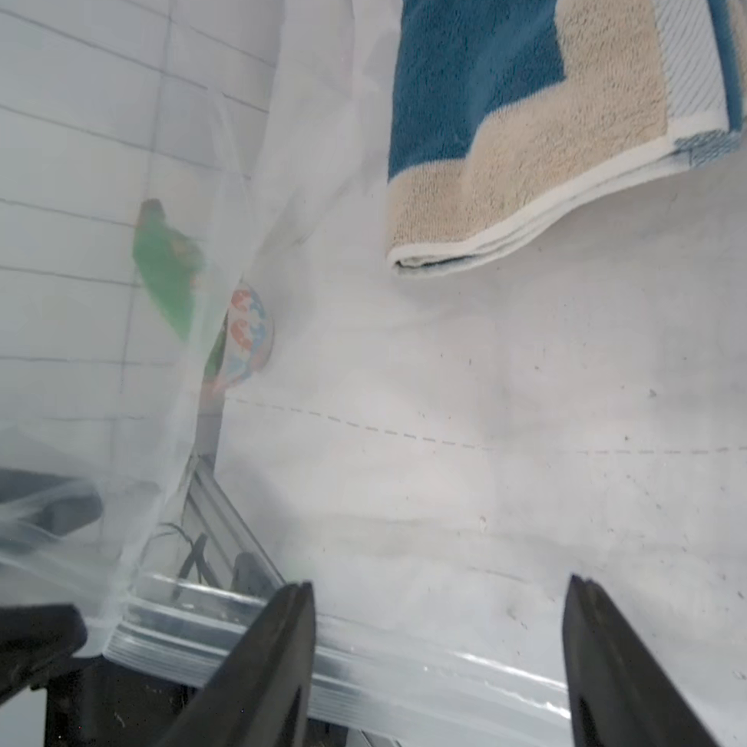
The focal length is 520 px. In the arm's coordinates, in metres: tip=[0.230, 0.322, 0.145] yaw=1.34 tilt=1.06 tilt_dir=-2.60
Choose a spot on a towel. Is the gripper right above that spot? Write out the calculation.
Towel: at (560, 61)
Going straight down, the gripper lands at: (745, 532)
Error right in the image: about -0.039 m
Error up in the image: about 0.172 m
Image right, in the arm's axes = (cos(yaw), sin(yaw)) = (cos(1.34), sin(1.34)) = (0.229, 0.973)
Image up, in the arm's axes = (-sin(yaw), cos(yaw)) = (-0.973, 0.229)
Move = error right * image right + error up * image up = -0.039 * (0.229, 0.973) + 0.172 * (-0.973, 0.229) = (-0.176, 0.001) m
New position = tip + move = (0.230, 0.322) + (-0.176, 0.001) = (0.054, 0.323) m
Distance to move = sqrt((-0.176)^2 + 0.001^2) = 0.176 m
Lined up (within 0.02 m)? 0.176 >= 0.02, so no
